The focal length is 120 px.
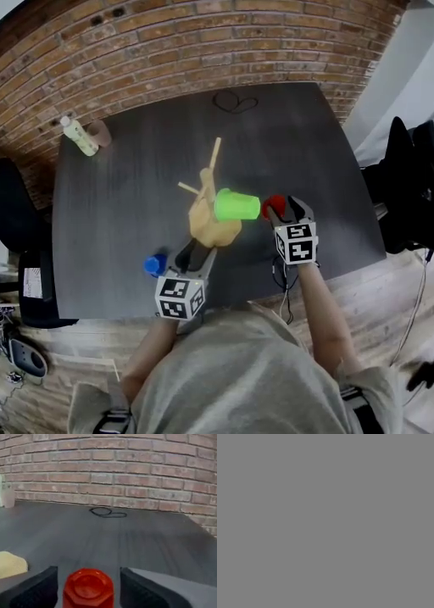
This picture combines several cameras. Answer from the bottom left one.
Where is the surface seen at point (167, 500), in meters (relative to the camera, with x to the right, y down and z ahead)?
(0.313, -0.100, 0.630)

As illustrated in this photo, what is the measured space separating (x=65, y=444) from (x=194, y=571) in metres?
0.732

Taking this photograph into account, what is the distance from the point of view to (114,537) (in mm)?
366

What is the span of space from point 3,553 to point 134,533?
372mm

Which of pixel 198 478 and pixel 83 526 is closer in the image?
pixel 83 526

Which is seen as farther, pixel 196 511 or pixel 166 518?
pixel 196 511

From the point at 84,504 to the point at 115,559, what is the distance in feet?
1.505

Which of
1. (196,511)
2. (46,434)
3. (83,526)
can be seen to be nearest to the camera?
(83,526)

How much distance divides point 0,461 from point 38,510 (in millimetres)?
558

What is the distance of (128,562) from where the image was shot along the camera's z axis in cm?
27.0

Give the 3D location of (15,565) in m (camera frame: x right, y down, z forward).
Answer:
(-0.174, 0.092, 0.191)

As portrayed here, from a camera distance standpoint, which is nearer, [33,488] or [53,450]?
[53,450]

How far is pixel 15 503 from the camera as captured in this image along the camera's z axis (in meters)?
0.606

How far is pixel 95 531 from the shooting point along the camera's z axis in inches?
15.57

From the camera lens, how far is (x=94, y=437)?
1.768 ft

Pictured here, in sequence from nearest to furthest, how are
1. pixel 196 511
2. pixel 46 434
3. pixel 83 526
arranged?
pixel 83 526 < pixel 46 434 < pixel 196 511

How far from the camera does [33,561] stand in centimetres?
22.7

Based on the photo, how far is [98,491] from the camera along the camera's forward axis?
638mm

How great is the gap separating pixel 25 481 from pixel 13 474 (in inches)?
4.64

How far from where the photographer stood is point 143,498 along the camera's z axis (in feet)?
2.085

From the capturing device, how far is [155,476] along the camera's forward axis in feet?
1.941

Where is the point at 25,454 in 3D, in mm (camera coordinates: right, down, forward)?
(-497, -406, 577)

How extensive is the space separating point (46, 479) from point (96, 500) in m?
0.323
